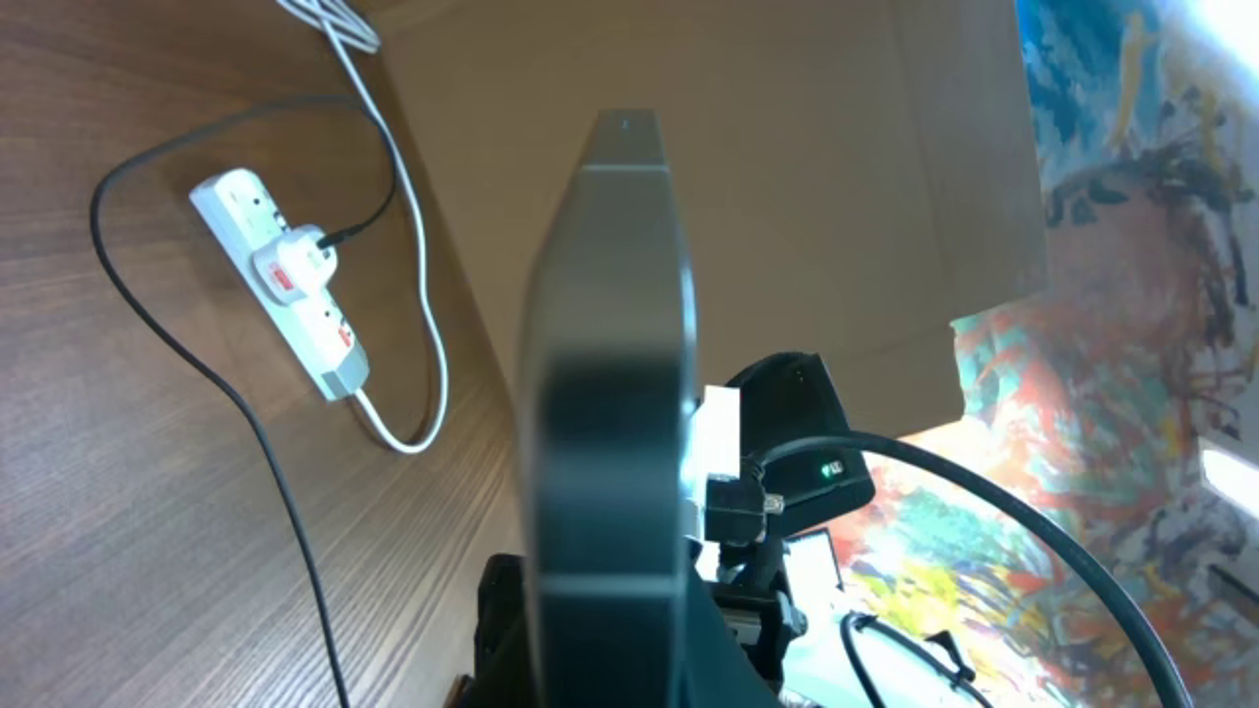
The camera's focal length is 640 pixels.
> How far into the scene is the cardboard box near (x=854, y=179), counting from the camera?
81.6 cm.
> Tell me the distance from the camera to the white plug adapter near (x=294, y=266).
48.6 cm.
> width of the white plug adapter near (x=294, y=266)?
5.0 cm.
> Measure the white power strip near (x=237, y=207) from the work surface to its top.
2.8 cm.
